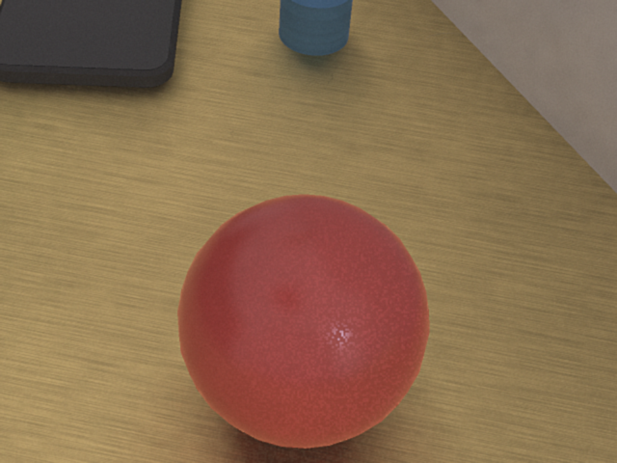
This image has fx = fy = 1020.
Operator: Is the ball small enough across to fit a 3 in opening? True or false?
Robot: true
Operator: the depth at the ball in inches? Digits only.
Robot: 9.4
